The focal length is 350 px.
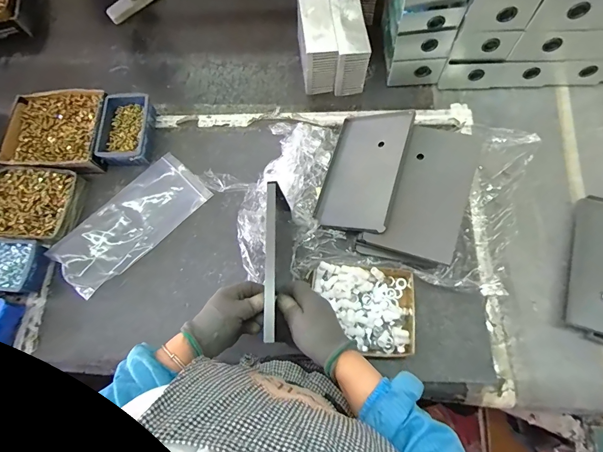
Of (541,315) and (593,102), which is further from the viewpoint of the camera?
(593,102)

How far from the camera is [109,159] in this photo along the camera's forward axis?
731mm

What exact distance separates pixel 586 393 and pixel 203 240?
0.703 meters

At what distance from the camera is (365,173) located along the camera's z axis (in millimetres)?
654

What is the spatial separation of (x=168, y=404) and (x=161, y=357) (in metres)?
0.187

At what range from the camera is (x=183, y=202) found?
69.7 cm

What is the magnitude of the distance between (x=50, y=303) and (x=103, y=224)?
0.594 feet

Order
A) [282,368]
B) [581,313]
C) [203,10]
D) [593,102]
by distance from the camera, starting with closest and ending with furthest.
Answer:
[282,368] → [581,313] → [593,102] → [203,10]

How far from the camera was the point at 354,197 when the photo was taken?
0.640 meters

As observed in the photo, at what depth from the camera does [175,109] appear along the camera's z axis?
0.797 metres

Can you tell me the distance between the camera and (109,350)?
63.9cm

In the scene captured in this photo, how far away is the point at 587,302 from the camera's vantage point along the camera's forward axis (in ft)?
1.903

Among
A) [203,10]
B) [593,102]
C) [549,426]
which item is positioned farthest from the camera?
[203,10]

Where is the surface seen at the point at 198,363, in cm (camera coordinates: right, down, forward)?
(-11.2, 14.9, 38.2)

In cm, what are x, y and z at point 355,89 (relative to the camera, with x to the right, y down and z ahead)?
(11.6, -29.4, 75.8)

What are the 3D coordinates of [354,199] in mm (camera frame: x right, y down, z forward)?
(96, -48, 638)

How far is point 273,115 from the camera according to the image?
0.764m

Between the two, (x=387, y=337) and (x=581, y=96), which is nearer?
(x=387, y=337)

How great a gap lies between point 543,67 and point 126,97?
2.826ft

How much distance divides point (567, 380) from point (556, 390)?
0.025m

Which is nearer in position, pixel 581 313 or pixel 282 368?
pixel 282 368

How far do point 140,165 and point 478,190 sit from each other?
2.264 feet

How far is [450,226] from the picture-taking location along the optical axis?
59.7 cm
